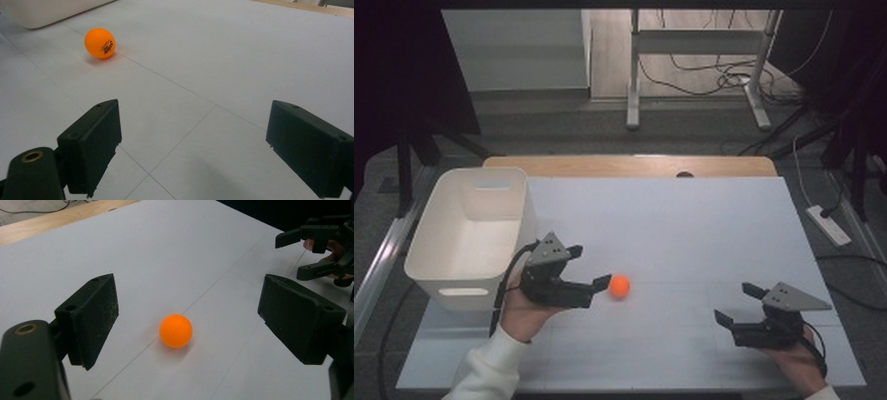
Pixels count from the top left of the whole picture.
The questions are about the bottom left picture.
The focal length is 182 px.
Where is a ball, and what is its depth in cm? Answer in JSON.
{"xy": [175, 330], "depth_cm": 20.2}
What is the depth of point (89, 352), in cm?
7.3
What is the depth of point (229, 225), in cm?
45.3
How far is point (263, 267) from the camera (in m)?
0.36
